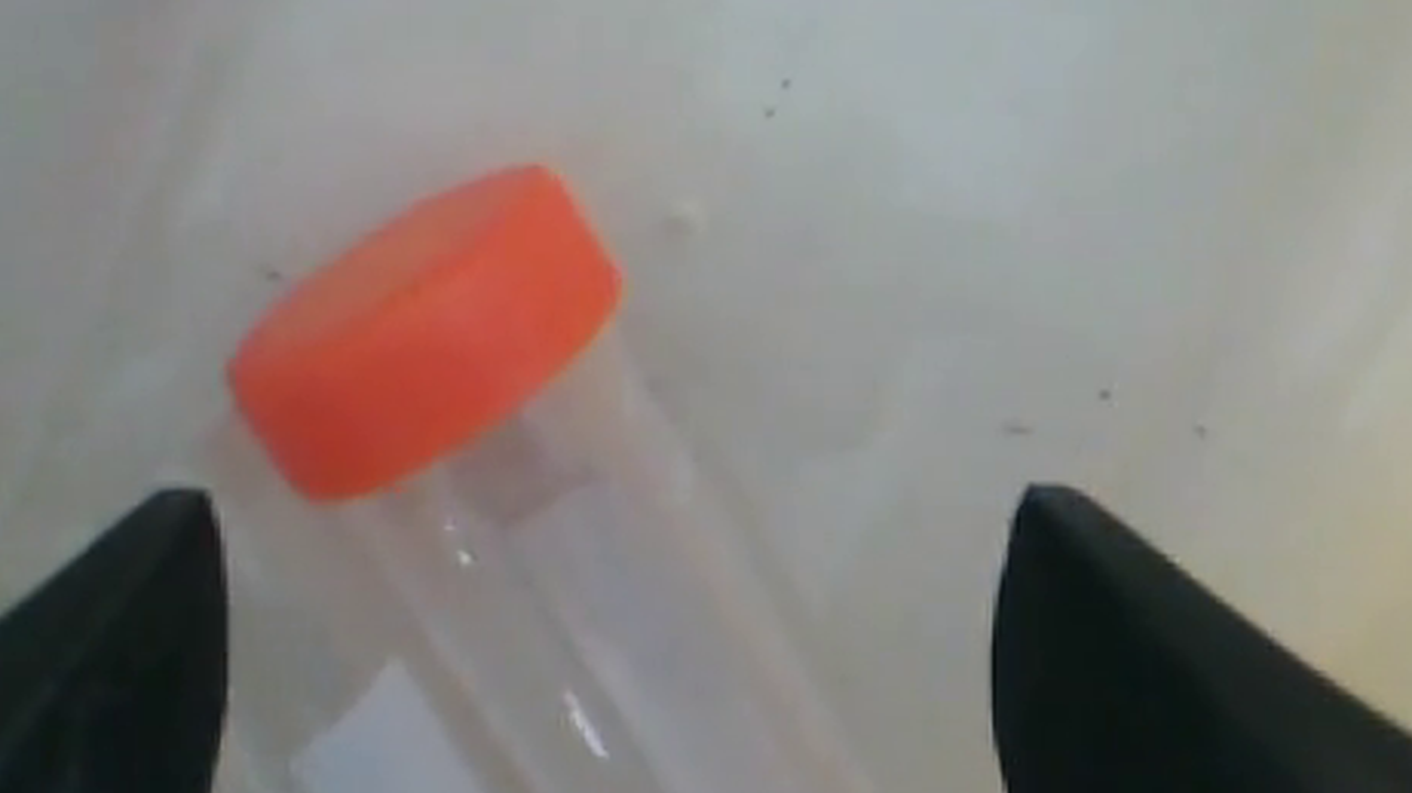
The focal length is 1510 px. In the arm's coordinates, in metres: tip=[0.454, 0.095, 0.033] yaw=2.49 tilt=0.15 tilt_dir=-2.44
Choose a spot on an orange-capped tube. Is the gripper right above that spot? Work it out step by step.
Orange-capped tube: at (562, 506)
Where the gripper would land: (606, 473)
Gap right in the image ~ -0.005 m
Gap up in the image ~ -0.004 m
Image right, in the arm's axes = (cos(yaw), sin(yaw)) = (cos(2.49), sin(2.49)) = (-0.795, 0.606)
Image up, in the arm's axes = (-sin(yaw), cos(yaw)) = (-0.606, -0.795)
Move = gap right * image right + gap up * image up = -0.005 * (-0.795, 0.606) + (-0.004) * (-0.606, -0.795) = (0.006, 0.000) m
Target = tip + move = (0.454, 0.095) + (0.006, 0.000) = (0.460, 0.095) m
Distance to move = sqrt(0.006**2 + 0.000**2) = 0.006 m
Lined up (within 0.02 m)? 0.006 < 0.02, so yes
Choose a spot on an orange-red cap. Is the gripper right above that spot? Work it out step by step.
Orange-red cap: at (427, 335)
Where the gripper would land: (606, 473)
Gap right in the image ~ -0.015 m
Gap up in the image ~ 0.020 m
Image right, in the arm's axes = (cos(yaw), sin(yaw)) = (cos(2.49), sin(2.49)) = (-0.795, 0.606)
Image up, in the arm's axes = (-sin(yaw), cos(yaw)) = (-0.606, -0.795)
Move = gap right * image right + gap up * image up = -0.015 * (-0.795, 0.606) + 0.020 * (-0.606, -0.795) = (0.000, -0.025) m
Target = tip + move = (0.454, 0.095) + (0.000, -0.025) = (0.454, 0.070) m
Distance to move = sqrt(0.000**2 + (-0.025)**2) = 0.025 m
Lined up (within 0.02 m)? 0.025 >= 0.02, so no
